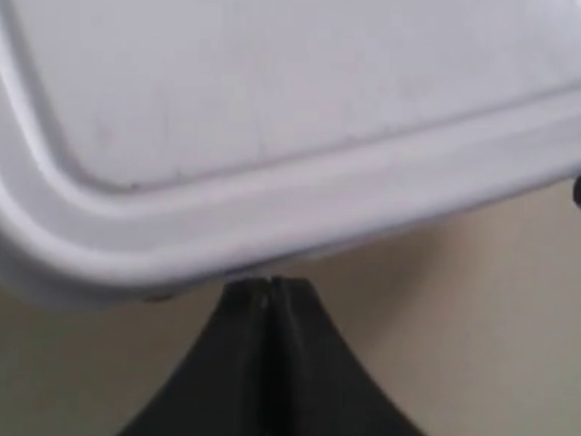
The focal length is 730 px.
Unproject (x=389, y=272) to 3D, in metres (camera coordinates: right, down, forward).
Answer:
(0.025, 0.014, 0.193)

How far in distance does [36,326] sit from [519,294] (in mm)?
125

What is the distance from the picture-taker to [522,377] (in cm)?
20.8

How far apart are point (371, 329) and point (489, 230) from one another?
4.2 cm

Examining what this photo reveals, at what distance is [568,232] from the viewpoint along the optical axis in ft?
0.69

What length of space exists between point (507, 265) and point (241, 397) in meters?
0.14

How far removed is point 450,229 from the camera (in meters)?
0.20

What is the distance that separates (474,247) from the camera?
20.0 centimetres

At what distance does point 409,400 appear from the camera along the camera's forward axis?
19.8 cm

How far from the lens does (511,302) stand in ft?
0.67

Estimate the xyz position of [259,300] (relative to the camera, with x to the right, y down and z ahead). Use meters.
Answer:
(-0.005, 0.012, 0.107)

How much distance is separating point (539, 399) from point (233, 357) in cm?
14.3

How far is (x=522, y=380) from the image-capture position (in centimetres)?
20.8

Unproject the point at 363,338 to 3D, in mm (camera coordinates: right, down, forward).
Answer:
(18, 30, 192)

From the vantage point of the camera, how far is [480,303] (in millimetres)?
202

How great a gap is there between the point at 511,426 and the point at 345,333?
0.06m

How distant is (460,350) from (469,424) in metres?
0.02

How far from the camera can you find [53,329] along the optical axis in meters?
0.17
